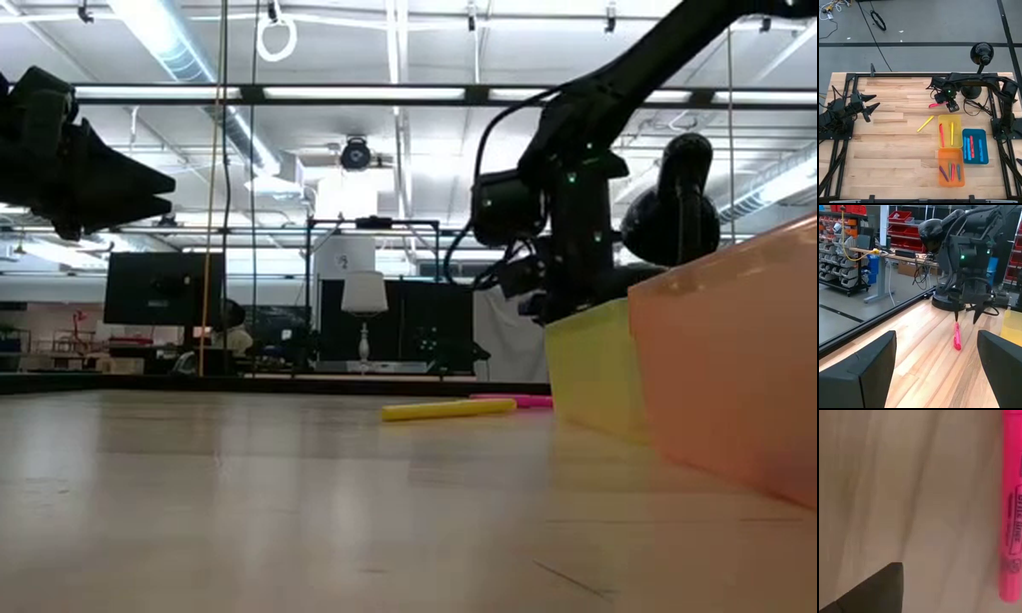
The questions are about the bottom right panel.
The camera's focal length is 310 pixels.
[INFO] depth to the pink marker seen at column 1018, row 490 (inches): 4.4
[INFO] distance from camera to the point at column 898, row 598 (inches): 3.7
[INFO] d(the point at column 866, row 485, the pink marker seen at column 1018, row 490) (inches): 2.3
